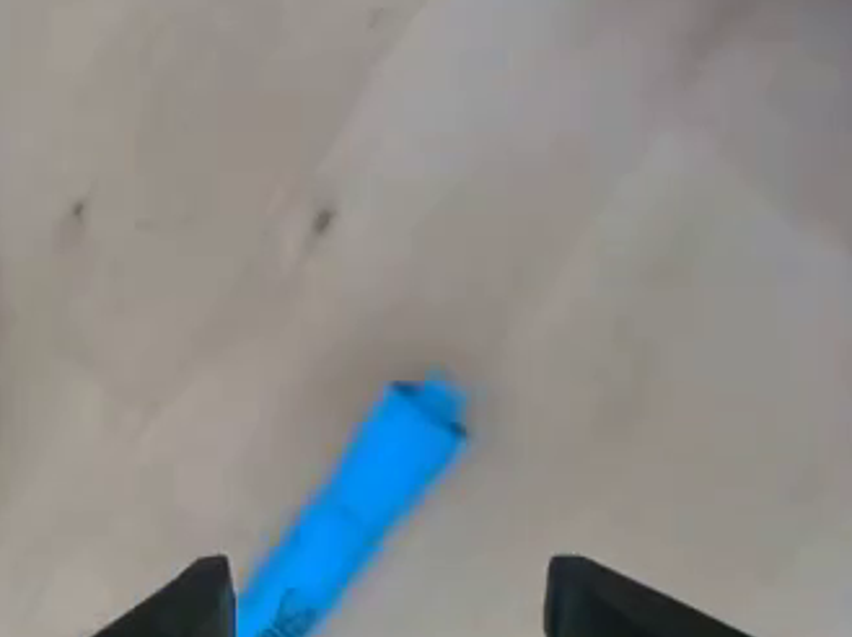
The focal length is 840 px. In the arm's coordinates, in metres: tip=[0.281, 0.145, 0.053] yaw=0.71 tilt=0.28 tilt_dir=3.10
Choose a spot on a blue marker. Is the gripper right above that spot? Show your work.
Blue marker: at (348, 532)
Going straight down, the gripper lands at: (416, 502)
Error right in the picture ≈ -0.013 m
Error up in the picture ≈ -0.006 m
Picture right, in the arm's axes = (cos(yaw), sin(yaw)) = (cos(0.71), sin(0.71)) = (0.758, 0.652)
Picture up, in the arm's axes = (-sin(yaw), cos(yaw)) = (-0.652, 0.758)
Move = error right · picture right + error up · picture up = -0.013 · (0.758, 0.652) + (-0.006) · (-0.652, 0.758) = (-0.006, -0.013) m
Target = tip + move = (0.281, 0.145) + (-0.006, -0.013) = (0.275, 0.132) m
Length of the move = √((-0.006)² + (-0.013)²) = 0.014 m
Lined up (within 0.02 m)? 0.014 < 0.02, so yes
